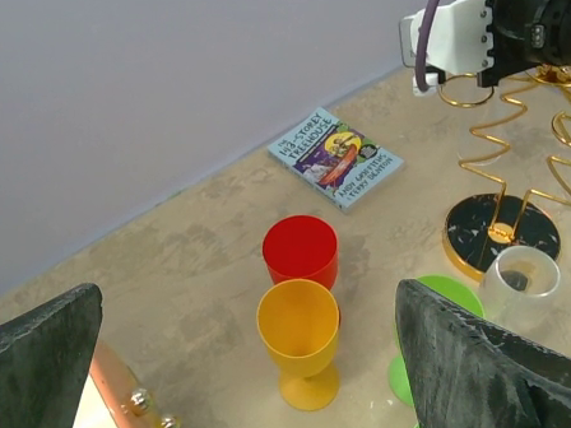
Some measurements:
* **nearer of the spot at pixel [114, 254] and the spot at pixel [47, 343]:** the spot at pixel [47, 343]
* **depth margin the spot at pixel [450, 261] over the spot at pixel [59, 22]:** 11.5 centimetres
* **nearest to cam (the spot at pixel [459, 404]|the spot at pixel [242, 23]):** the spot at pixel [459, 404]
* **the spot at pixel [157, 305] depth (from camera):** 70.6 centimetres
